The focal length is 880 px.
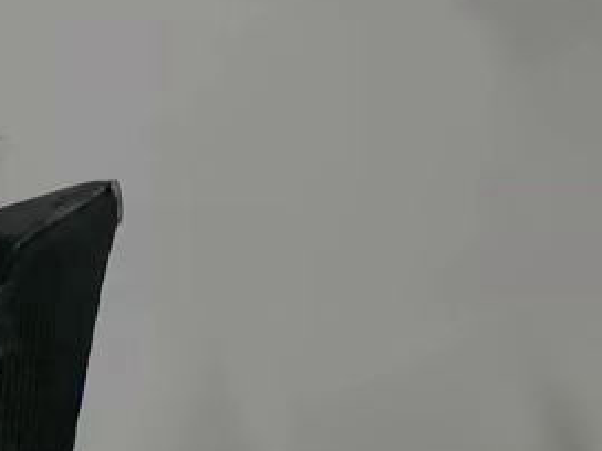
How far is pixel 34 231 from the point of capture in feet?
0.267

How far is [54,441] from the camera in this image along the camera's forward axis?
0.272 feet

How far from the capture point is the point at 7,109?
0.246 m

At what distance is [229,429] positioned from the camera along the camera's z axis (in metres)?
0.208

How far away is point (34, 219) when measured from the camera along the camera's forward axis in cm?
8.6

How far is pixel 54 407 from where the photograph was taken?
0.083m
